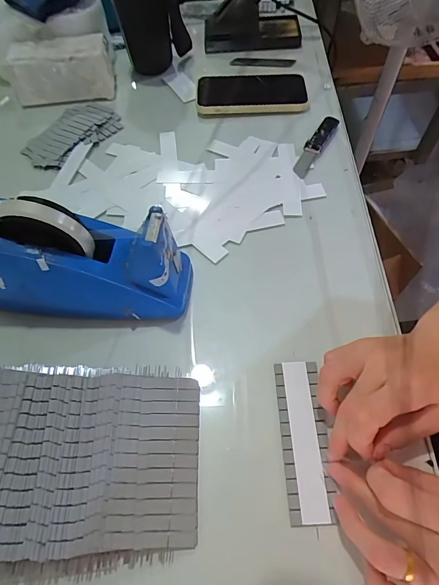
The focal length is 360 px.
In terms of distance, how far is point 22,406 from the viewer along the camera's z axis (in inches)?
11.46

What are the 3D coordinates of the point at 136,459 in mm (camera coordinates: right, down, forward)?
(-67, 133, 291)

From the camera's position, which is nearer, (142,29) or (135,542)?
(135,542)

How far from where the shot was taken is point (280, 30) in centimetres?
61.6

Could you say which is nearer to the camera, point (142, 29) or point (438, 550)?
point (438, 550)

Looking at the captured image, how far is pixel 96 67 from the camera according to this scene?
0.520 meters

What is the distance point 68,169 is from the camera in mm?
481

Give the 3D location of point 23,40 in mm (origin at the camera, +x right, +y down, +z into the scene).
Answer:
(-283, -363, 524)

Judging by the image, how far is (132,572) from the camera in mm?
265

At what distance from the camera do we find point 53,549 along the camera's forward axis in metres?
0.250

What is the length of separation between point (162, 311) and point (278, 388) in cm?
13.2

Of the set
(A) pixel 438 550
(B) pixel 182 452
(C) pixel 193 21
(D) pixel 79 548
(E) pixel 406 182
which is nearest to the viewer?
(A) pixel 438 550

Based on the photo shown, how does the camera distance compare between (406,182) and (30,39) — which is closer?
(30,39)

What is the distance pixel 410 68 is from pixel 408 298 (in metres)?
0.755

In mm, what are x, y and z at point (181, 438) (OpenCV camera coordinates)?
(-32, 122, 305)

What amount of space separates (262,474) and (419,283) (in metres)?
1.192

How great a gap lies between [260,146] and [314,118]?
0.097m

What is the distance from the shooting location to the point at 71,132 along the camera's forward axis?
1.662 ft

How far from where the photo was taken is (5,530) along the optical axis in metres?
0.251

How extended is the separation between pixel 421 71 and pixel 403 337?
4.283ft

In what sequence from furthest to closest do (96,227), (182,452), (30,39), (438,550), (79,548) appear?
(30,39) > (96,227) > (182,452) > (79,548) > (438,550)

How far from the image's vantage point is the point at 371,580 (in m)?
0.232

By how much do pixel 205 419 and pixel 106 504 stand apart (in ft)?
0.317
